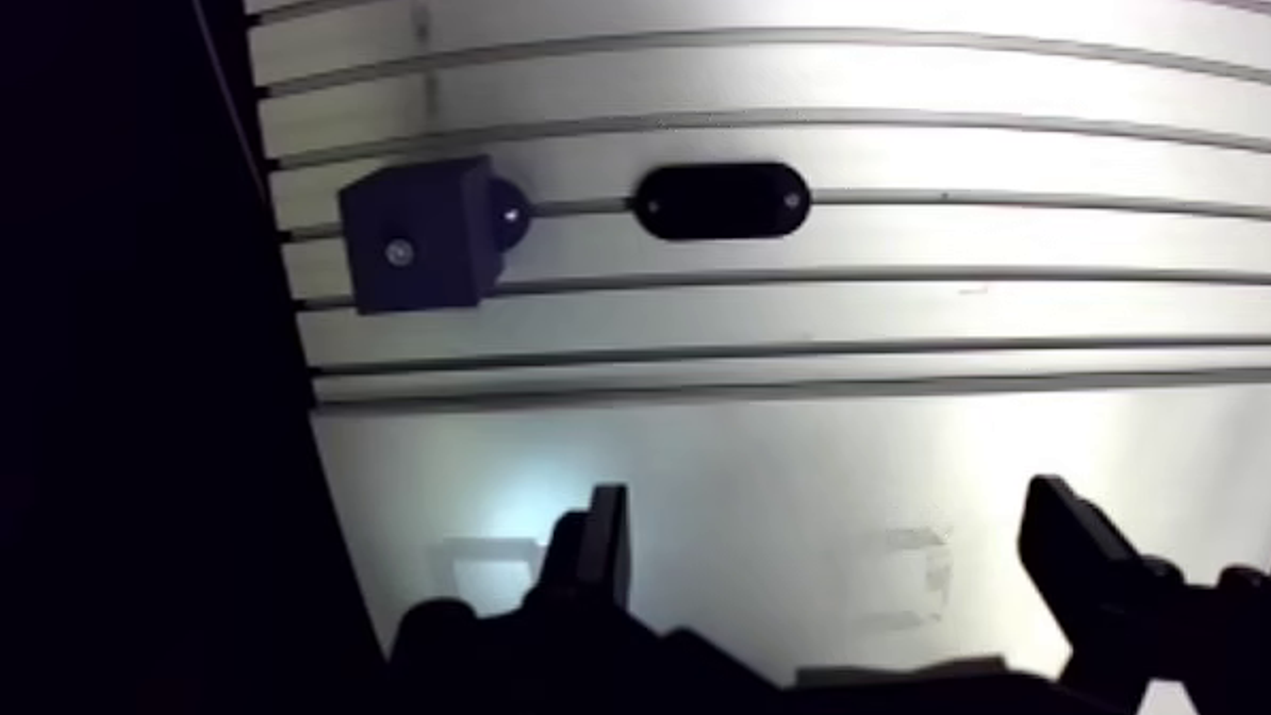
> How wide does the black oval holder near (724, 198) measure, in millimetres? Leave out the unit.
46
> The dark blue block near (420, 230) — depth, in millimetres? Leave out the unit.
425
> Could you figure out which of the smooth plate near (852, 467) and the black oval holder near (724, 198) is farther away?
smooth plate
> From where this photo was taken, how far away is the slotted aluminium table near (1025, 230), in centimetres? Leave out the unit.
48.7
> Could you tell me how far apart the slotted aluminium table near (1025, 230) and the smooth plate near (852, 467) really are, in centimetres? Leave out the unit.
19.8
